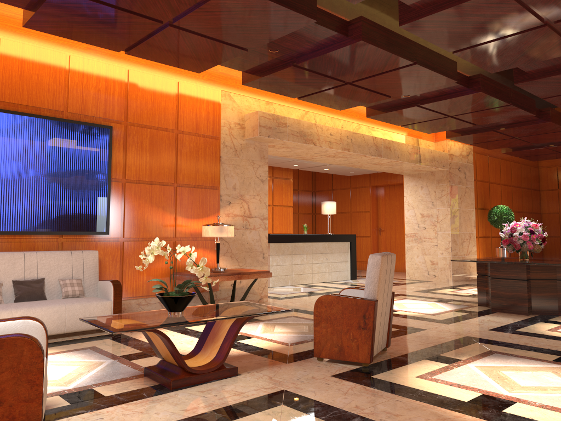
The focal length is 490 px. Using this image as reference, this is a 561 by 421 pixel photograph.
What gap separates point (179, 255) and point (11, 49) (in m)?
3.88

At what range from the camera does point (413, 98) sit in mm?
8057

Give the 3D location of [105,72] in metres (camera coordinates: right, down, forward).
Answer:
(-2.37, -1.61, 6.56)

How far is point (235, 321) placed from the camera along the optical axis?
406cm

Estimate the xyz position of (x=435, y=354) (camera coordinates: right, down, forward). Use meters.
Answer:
(1.47, 1.55, 4.60)

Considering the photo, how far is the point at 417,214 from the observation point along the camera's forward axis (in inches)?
497

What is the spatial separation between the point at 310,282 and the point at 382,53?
6680mm

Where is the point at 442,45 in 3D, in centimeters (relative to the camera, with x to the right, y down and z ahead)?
(185, -166, 555)

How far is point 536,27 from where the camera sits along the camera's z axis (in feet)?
16.8

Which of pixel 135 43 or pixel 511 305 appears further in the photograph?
pixel 511 305

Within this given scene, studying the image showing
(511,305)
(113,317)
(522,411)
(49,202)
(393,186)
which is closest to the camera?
(522,411)

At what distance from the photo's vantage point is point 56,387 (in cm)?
361

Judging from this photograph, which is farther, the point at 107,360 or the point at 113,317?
the point at 107,360

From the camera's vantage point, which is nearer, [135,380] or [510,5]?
[135,380]

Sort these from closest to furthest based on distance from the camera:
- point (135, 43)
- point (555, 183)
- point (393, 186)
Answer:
point (135, 43)
point (393, 186)
point (555, 183)

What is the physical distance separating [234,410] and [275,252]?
7.47 meters

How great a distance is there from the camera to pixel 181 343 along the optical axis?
5.05 m

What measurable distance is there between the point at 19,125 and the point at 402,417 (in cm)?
521

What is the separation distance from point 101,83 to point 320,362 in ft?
15.1

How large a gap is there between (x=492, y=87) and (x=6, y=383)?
7.45m

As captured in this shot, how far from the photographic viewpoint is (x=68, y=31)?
516cm

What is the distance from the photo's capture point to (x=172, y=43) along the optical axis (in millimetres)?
5471

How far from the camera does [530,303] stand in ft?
22.6
